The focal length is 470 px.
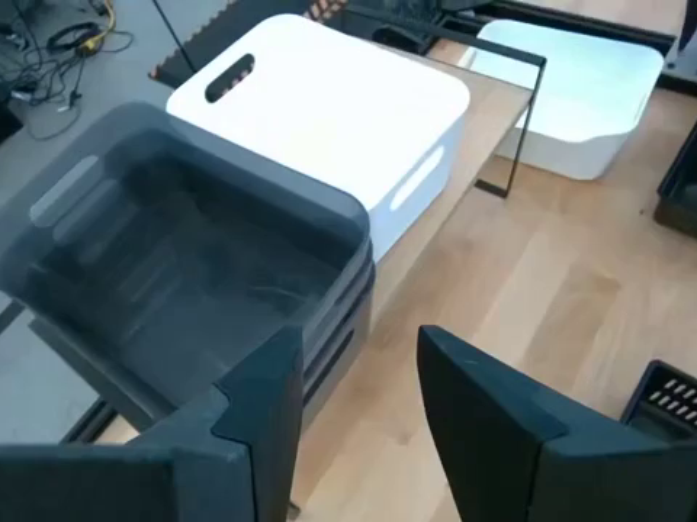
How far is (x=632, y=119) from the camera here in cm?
50.5

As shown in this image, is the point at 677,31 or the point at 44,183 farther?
the point at 677,31

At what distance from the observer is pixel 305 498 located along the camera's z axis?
40.8 cm

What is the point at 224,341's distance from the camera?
33.3 cm

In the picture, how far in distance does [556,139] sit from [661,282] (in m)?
0.18

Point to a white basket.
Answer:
(328, 118)

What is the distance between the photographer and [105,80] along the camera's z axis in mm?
2143

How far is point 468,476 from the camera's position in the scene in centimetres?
8.0

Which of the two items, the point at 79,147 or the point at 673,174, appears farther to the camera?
the point at 673,174

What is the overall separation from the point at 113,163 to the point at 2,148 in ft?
7.41

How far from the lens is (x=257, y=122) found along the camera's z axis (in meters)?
0.30

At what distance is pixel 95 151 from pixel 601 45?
21.96 inches

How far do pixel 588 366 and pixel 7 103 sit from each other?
2.54m

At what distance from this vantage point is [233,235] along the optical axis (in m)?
0.34

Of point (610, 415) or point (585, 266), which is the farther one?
point (585, 266)

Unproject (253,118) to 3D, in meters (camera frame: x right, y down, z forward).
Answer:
(-0.063, -0.094, 0.307)

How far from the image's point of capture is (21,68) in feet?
7.21

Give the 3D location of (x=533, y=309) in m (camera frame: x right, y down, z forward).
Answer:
(0.183, 0.048, 0.479)
